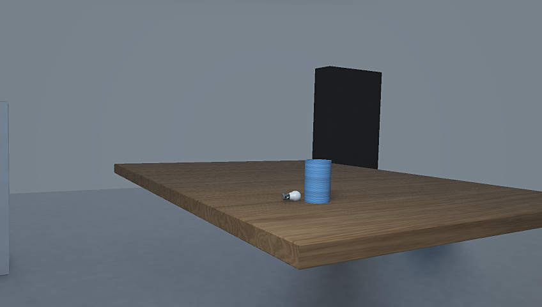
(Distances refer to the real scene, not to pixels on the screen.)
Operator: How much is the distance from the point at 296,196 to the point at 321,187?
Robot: 4.6 cm.
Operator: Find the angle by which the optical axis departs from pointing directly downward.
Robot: 87°.
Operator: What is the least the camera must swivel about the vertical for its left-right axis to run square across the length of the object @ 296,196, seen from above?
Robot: 68°.
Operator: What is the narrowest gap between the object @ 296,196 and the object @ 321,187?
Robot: 0.8 cm.
